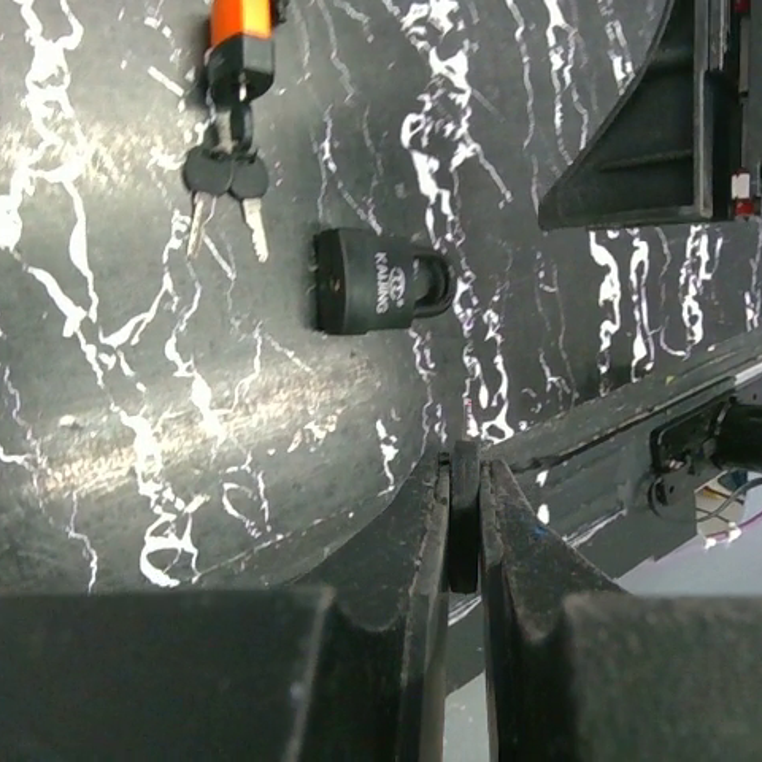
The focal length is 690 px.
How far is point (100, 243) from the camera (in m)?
0.310
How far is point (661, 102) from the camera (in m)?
0.275
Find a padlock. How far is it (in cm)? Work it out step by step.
Position in the image: (386, 277)
Opposite edges: (384, 237), (384, 329)
Size in pixels = 329 − 237 = 92 px
Real size ≈ 5.0 cm
Distance from the camera = focal length × real size ÷ size in pixels = 690 × 5.0 ÷ 92 = 37.5 cm
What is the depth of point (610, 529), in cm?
55.4
